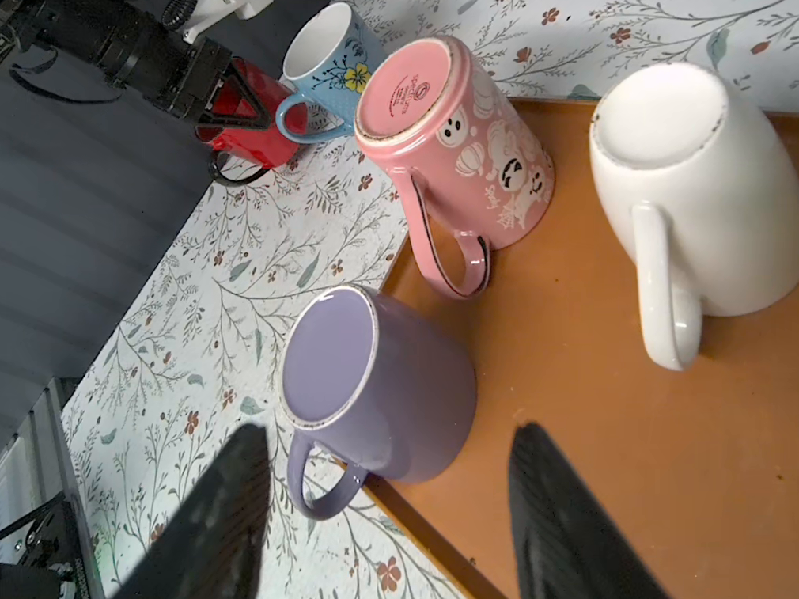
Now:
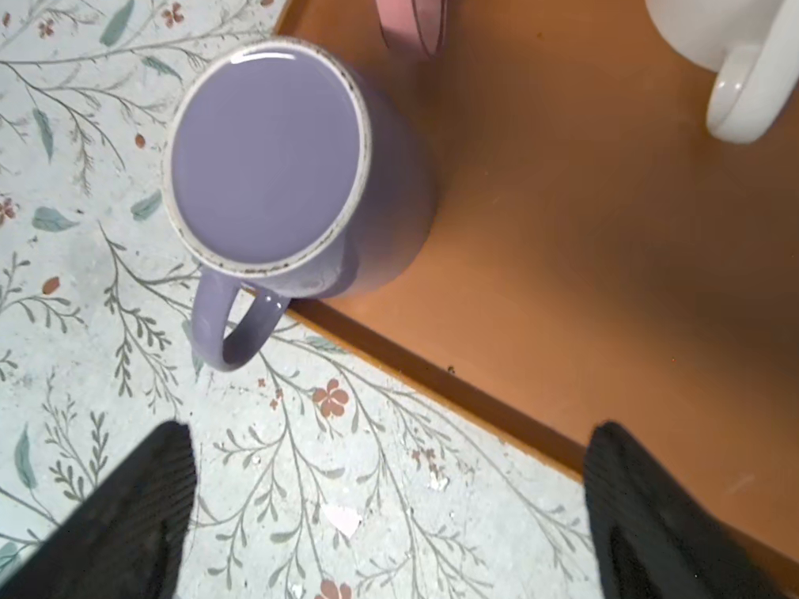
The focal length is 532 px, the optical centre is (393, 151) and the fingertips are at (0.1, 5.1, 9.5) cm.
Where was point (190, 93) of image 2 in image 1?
[300, 316]
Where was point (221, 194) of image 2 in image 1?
[303, 377]
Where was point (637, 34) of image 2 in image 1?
[627, 278]
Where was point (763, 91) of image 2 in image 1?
[651, 324]
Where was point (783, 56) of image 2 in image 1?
[651, 297]
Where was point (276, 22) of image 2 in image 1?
[388, 272]
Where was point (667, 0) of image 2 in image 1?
[628, 253]
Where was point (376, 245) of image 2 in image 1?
[421, 436]
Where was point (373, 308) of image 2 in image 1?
[425, 497]
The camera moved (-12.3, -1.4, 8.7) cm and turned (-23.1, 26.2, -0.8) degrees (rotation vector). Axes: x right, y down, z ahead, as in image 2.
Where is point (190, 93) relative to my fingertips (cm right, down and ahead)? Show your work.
Match in image 1: (300, 316)
Lens distortion: small
Without the rotation = (300, 316) rotated by (23.1, -26.2, 0.8) degrees = (13, 100)
Disparity in x = 13 - 190 = -177 px
Pixels from centre = 13 - 393 = -380 px
Depth = (focal length × move right - pixels from centre × move ahead) / disparity = (532 × (-12.3) - (-380) × 8.7) / (-177) = (-6543.6 - (-3306)) / (-177) = -3237.6 / (-177) = 18.3 cm
Right of the camera ≈ -6.9 cm
Down from the camera ≈ -1.8 cm
Offset = (right, down, depth) - fingertips = (-6.9, -1.8, 18.3) - (0.1, 5.1, 9.5) = (-7.0, -6.9, 8.8) cm
Would the fingertips close on that exact spot? no
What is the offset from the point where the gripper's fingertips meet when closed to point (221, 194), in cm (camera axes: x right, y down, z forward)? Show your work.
Match in image 1: (303, 377)
Lens distortion: small
Without the rotation = (303, 377) rotated by (23.1, -26.2, 0.8) degrees = (28, 164)
Disparity in x = 28 - 221 = -193 px
Pixels from centre = 28 - 393 = -365 px
Depth = (focal length × move right - pixels from centre × move ahead) / disparity = (532 × (-12.3) - (-365) × 8.7) / (-193) = (-6543.6 - (-3175.5)) / (-193) = -3368.1 / (-193) = 17.5 cm
Right of the camera = (x - centre x) × depth / focal length = (221 - 393) × 17.5 / 532 = -5.7 cm
Down from the camera = (y - centre y) × depth / focal length = (194 - 151) × 17.5 / 532 = 1.4 cm
Offset = (right, down, depth) - fingertips = (-5.7, 1.4, 17.5) - (0.1, 5.1, 9.5) = (-5.8, -3.7, 8.0) cm
Would the fingertips close on that exact spot? no
